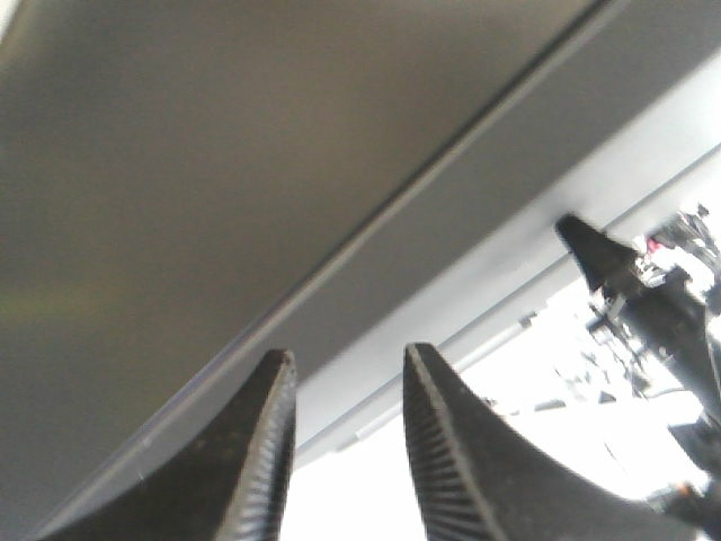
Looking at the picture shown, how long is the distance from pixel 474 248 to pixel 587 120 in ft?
0.243

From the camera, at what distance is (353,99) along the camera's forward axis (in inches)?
9.38

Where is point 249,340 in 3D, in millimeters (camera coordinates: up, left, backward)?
(-49, 51, -288)

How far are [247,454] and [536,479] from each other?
38 millimetres

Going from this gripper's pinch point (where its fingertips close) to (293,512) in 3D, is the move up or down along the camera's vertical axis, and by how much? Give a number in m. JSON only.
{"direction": "down", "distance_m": 0.492}

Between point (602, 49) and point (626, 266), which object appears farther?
point (626, 266)

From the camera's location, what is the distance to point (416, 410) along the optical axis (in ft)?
0.345

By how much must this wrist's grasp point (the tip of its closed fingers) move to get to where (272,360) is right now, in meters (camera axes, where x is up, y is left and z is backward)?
(0.008, 0.015, 0.013)

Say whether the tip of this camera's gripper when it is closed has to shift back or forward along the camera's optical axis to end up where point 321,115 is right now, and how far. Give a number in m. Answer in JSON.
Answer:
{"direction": "forward", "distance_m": 0.122}

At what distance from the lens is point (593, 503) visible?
0.205 feet

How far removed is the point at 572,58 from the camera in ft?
0.713

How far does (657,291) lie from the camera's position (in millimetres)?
440

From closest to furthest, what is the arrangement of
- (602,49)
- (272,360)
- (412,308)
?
(272,360) < (602,49) < (412,308)

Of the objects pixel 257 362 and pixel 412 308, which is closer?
pixel 412 308

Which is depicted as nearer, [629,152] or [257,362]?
[629,152]

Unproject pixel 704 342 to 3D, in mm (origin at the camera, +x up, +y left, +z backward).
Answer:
(-73, -272, -424)

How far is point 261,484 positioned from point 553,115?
0.201 m

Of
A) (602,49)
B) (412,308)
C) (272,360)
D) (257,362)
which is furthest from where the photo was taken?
(257,362)

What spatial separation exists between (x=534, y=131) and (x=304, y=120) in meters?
0.098

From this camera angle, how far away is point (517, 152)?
240mm

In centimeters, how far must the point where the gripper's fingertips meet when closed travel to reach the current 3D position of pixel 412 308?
16.8

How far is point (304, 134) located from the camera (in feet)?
0.809

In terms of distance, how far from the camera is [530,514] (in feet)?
0.197

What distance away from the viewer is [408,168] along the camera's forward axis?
245 millimetres

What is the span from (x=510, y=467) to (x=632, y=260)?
0.436 m

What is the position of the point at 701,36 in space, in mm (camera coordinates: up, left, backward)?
(82, -138, -217)
